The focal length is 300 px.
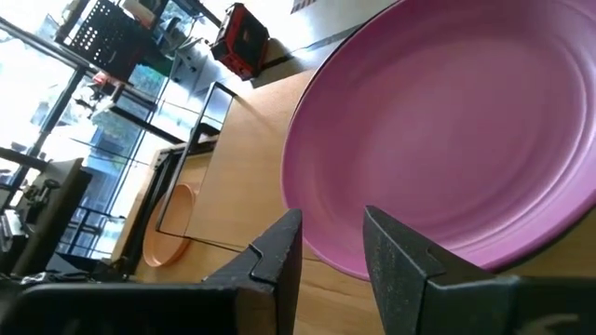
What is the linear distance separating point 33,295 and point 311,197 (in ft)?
0.607

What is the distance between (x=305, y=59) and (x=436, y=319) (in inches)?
92.00

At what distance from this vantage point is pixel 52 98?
2932 millimetres

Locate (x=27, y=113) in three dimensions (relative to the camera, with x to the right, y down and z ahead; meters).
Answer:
(-2.593, -0.515, 2.798)

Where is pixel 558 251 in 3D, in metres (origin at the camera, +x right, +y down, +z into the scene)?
(0.122, 0.040, 0.143)

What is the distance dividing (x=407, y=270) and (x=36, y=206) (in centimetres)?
120.7

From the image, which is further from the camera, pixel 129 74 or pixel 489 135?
pixel 129 74

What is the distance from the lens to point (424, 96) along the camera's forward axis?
201 millimetres

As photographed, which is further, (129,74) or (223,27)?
(223,27)

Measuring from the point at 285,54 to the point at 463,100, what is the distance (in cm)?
246.3

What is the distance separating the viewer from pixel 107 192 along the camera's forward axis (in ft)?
10.710

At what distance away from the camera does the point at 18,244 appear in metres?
0.858

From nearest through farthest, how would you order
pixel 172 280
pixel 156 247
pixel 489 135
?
pixel 489 135, pixel 172 280, pixel 156 247

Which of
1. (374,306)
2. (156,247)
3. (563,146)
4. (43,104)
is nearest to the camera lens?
(563,146)

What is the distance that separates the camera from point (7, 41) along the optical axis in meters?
2.697

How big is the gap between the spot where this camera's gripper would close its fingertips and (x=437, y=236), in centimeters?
7.9

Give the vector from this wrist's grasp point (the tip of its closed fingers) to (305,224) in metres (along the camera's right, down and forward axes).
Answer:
(-0.009, 0.018, 0.087)

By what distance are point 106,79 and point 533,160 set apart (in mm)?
2618

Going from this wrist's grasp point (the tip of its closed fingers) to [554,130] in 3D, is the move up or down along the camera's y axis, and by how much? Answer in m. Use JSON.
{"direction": "up", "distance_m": 0.036}

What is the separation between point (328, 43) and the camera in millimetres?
2147

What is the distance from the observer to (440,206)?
16.6 centimetres

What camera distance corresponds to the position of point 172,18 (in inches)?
139.37

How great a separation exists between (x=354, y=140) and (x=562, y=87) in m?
0.120

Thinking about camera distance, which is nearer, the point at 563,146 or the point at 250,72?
the point at 563,146

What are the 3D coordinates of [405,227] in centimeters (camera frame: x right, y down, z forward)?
(2.9, 1.7, 8.5)

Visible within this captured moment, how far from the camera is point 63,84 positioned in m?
2.991

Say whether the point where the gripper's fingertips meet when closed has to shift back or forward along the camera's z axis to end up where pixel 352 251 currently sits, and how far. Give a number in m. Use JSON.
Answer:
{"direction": "forward", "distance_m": 0.060}
